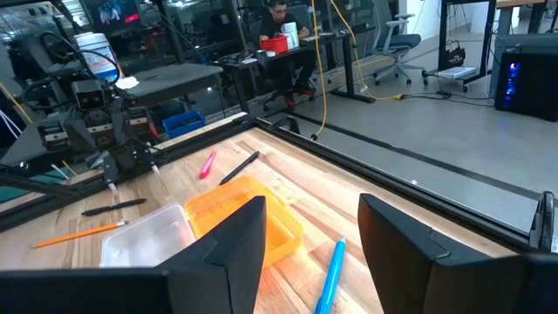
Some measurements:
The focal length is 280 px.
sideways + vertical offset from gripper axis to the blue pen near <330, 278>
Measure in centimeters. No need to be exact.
right: 4 cm; down: 20 cm
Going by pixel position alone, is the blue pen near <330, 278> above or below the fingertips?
below
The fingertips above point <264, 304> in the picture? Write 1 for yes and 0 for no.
1
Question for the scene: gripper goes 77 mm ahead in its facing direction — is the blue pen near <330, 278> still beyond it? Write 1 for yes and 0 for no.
1
